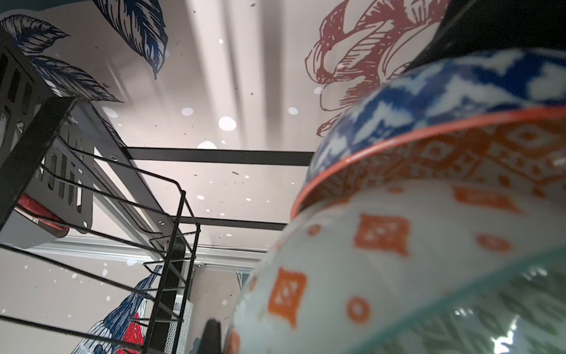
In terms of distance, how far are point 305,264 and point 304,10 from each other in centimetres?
22.9

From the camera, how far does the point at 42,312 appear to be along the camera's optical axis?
1.997ft

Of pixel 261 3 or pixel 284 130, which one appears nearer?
pixel 261 3

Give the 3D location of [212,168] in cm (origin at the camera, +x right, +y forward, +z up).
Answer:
(-10.9, 42.9, 1.3)

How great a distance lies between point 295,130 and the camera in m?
0.357

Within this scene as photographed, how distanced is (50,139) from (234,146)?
0.887 ft

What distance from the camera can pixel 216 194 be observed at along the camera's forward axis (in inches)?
19.32

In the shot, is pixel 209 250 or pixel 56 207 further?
pixel 209 250

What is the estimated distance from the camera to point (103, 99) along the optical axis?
32.6cm

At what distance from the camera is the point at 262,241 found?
2.074ft

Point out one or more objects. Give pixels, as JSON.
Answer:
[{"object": "blue-white bowl", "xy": [445, 92]}, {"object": "grey-green bowl", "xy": [490, 352]}, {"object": "orange-white bowl", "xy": [378, 262]}]

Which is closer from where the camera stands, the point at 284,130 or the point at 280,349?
the point at 280,349

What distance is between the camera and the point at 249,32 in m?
0.258

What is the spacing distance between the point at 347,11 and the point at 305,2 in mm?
34

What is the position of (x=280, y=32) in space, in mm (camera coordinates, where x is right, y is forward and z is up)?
(-4, 258, 120)

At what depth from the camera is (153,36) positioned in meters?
0.260

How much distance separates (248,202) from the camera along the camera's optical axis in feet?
1.655

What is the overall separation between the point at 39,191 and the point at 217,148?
22.2 centimetres
